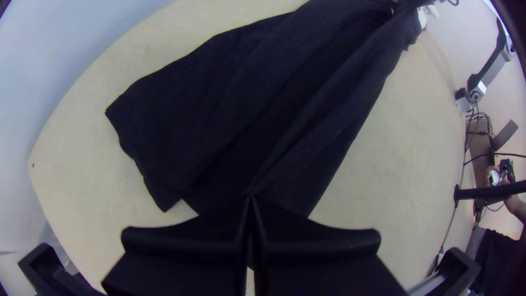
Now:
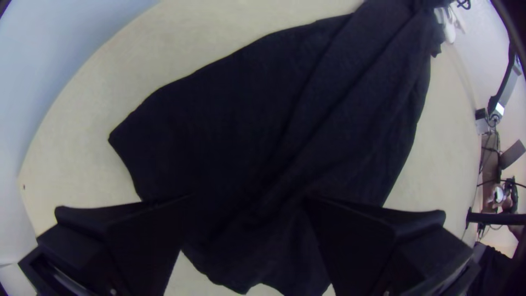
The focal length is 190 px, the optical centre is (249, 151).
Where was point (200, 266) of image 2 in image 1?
[161, 205]
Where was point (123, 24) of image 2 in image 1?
[116, 38]
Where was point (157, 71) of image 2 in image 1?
[140, 69]
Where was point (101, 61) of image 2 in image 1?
[101, 65]
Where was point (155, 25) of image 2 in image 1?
[139, 38]
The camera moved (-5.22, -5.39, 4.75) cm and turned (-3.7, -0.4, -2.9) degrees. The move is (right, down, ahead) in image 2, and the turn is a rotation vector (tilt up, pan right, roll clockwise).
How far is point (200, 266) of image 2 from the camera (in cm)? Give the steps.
Same point in image 1: (161, 205)
Lens distortion: too large to triangulate
Estimated depth ≈ 13.1 cm
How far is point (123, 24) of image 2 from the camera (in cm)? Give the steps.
Same point in image 1: (116, 38)
Lens distortion: too large to triangulate
Estimated depth ≈ 15.0 cm
